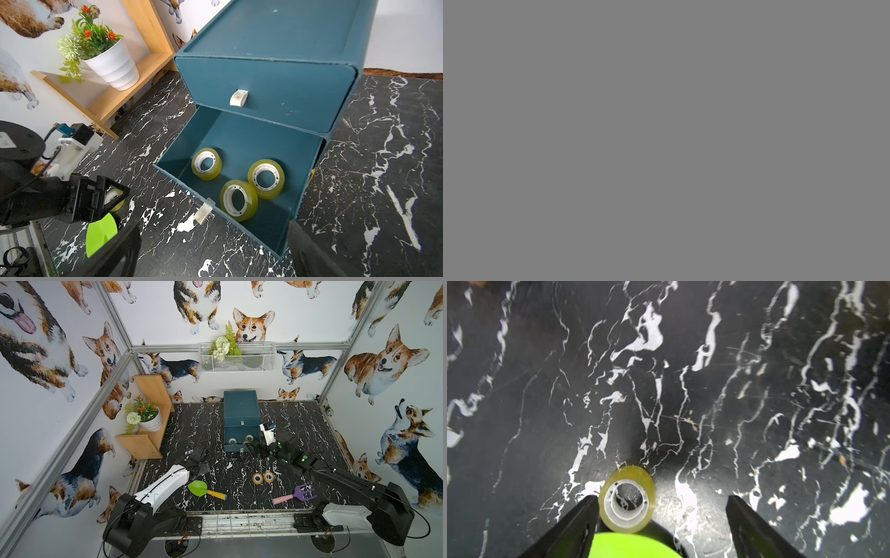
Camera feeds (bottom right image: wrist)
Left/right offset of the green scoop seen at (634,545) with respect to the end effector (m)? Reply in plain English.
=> To line the gripper up with the green scoop seen at (634,545), it needs to move 0.025 m left.
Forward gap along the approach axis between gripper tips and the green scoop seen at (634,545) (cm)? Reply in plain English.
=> Moving straight along its axis, the tool tip reaches the level of the green scoop seen at (634,545) after 0.8 cm.
